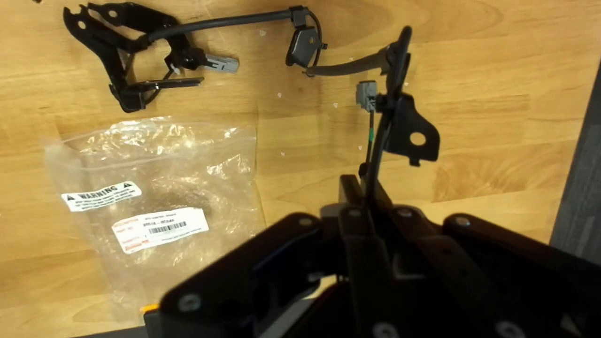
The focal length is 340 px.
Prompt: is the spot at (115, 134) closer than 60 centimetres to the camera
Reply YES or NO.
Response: YES.

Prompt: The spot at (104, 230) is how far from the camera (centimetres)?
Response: 45.3 centimetres.

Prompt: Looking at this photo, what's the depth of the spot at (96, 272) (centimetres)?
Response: 47.6 centimetres.

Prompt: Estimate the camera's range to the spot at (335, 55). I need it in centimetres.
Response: 41.2 centimetres.

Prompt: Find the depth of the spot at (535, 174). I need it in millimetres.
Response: 525 millimetres.

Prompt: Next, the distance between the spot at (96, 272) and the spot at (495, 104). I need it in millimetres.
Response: 593 millimetres.

